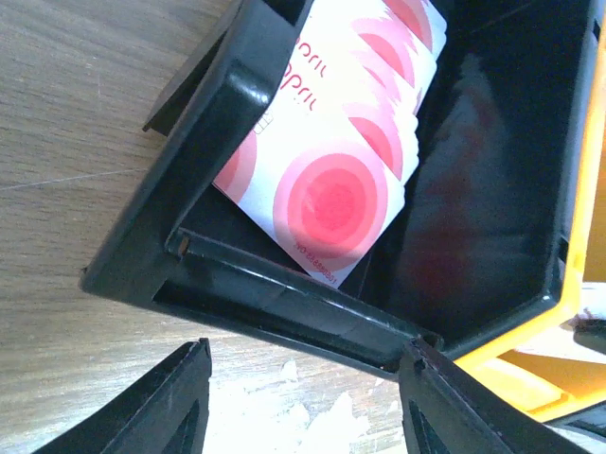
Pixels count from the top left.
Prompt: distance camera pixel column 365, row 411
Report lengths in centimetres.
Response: It's about 17.4cm away.

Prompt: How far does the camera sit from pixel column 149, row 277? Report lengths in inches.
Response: Approximately 3.3in.

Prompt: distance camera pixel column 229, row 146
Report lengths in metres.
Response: I'd estimate 0.062m.

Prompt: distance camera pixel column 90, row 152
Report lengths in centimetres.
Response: It's roughly 11.3cm from the lens.

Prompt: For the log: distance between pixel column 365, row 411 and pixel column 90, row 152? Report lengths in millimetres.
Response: Roughly 157mm.

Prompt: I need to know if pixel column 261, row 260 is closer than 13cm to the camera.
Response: yes

